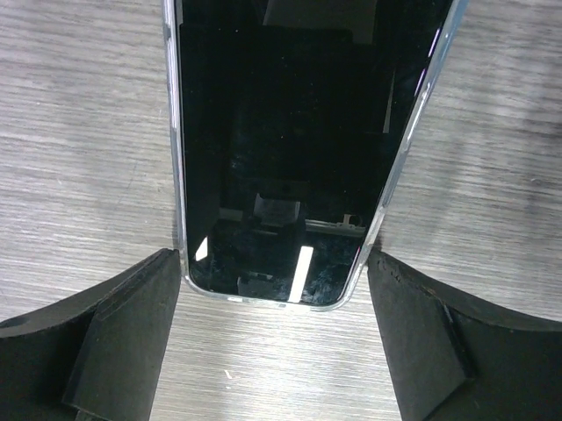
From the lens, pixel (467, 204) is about 13.0 centimeters away.
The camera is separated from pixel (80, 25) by 10.1 centimeters.
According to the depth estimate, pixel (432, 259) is 14.8 centimeters from the camera.
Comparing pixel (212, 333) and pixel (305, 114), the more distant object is pixel (212, 333).
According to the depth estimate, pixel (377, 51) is 9.7 centimeters from the camera.
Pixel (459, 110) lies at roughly 10.9 centimeters from the camera.
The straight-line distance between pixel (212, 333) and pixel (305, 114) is 13.6 centimeters.
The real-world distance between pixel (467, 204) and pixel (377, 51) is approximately 6.9 centimeters.
